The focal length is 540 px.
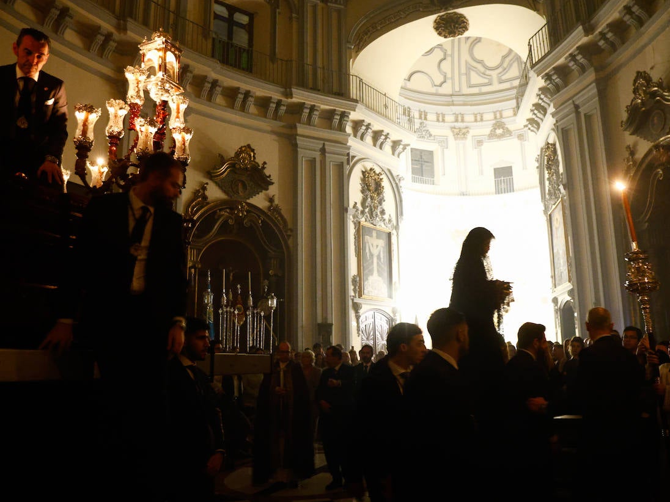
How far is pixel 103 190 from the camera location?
17.3ft

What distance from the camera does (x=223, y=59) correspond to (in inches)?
577

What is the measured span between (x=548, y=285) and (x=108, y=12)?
16.9 m

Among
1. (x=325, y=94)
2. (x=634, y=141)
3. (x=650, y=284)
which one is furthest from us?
(x=325, y=94)

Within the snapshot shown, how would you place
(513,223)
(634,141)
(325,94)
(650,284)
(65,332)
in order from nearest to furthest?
(65,332) < (650,284) < (634,141) < (325,94) < (513,223)

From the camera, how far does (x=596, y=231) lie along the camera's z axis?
432 inches

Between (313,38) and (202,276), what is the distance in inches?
305

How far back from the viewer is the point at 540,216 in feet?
68.5

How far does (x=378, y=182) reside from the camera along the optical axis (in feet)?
54.9

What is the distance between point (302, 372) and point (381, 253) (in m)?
9.52

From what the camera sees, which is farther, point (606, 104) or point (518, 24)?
point (518, 24)

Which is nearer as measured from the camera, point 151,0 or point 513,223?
point 151,0

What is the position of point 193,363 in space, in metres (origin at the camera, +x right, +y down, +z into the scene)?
(-0.97, 0.77, 3.78)

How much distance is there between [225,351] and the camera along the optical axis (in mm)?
8135

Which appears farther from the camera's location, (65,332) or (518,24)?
(518,24)

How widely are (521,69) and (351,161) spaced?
34.2ft

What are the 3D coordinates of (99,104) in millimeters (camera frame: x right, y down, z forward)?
(-4876, -3055, 11453)

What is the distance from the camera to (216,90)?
13603 millimetres

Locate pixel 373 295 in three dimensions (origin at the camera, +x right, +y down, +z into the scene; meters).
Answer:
(1.11, 1.30, 15.73)

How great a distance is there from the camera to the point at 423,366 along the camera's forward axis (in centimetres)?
280

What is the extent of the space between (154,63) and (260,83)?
7.72 meters

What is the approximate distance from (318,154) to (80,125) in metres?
9.40

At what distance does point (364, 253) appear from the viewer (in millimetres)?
15794
